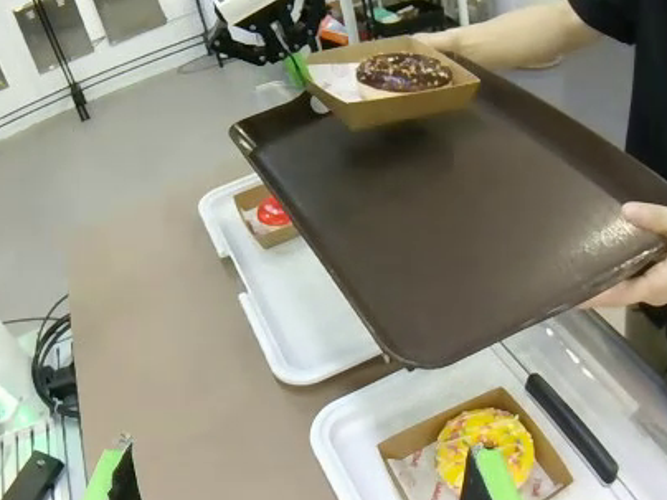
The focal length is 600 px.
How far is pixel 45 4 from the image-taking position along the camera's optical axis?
131.94 inches

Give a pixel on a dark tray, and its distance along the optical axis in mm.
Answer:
(469,228), 465 mm

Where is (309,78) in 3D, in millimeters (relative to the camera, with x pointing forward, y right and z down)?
(561, -21, -164)

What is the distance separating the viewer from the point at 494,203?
1.569ft

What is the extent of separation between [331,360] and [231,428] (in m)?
0.132

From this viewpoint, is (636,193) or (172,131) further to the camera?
(172,131)

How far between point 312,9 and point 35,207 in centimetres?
265.6

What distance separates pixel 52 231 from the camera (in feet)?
8.310

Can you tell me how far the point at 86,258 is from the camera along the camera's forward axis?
37.38 inches

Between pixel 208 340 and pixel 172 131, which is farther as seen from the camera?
pixel 172 131

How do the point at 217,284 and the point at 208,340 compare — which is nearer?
the point at 208,340

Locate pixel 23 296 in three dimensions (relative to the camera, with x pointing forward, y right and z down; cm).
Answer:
(219.6, -123.5, 17.5)

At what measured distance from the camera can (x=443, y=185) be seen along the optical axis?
51.2 cm

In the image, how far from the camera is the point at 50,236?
8.217ft

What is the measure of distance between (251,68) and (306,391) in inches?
126.03

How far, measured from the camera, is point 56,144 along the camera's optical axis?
129.60 inches

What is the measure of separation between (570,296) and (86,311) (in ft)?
2.293

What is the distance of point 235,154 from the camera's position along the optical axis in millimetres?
2749
